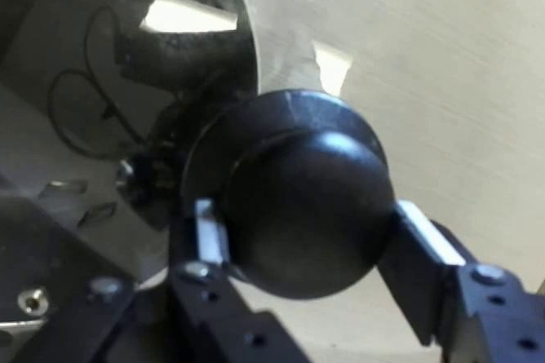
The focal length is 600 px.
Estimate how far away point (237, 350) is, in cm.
9.4
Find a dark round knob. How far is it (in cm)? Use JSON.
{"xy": [307, 194], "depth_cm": 14.5}
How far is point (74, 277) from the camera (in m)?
0.21
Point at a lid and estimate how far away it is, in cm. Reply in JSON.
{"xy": [115, 1], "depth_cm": 19.4}
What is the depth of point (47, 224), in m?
0.21
